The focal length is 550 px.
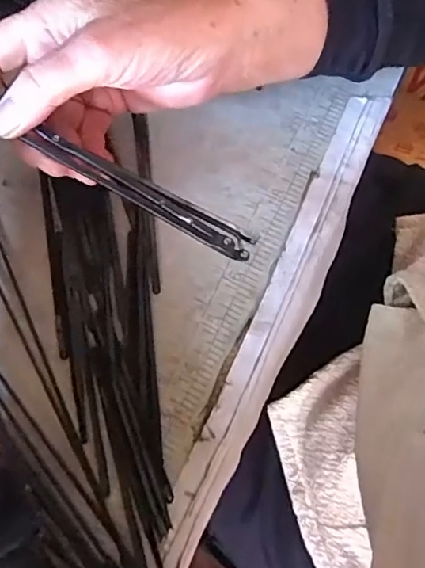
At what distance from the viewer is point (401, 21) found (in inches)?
10.80

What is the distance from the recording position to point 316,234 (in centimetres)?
28.9

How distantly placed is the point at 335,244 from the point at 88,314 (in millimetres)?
131

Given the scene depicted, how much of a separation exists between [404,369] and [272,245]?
0.268 feet

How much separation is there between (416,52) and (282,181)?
10.1 cm

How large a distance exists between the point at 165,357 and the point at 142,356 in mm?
11

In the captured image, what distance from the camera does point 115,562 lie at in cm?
25.7

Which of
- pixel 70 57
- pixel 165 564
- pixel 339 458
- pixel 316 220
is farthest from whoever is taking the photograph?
pixel 339 458

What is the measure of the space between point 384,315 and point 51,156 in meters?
0.172

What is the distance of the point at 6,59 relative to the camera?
0.745 ft

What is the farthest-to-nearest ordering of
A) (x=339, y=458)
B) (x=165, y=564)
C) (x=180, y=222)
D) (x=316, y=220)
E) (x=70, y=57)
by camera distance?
(x=339, y=458), (x=316, y=220), (x=165, y=564), (x=180, y=222), (x=70, y=57)

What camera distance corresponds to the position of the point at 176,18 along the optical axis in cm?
21.1

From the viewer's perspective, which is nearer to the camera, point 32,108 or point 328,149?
point 32,108

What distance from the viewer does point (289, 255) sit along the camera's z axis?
0.935ft

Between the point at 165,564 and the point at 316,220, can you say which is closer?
the point at 165,564

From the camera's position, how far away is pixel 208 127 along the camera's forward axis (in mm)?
293

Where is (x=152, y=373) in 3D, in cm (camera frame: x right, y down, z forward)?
(-3.1, 4.0, 27.3)

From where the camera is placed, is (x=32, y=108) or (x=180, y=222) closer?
(x=32, y=108)

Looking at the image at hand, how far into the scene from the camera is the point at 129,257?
0.277 meters

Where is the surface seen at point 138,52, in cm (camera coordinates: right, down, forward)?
(-3.0, -9.4, 20.5)

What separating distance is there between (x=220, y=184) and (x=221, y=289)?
56mm

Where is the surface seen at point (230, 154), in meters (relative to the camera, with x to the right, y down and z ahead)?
(0.009, -0.073, 0.294)

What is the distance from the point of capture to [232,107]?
0.297m
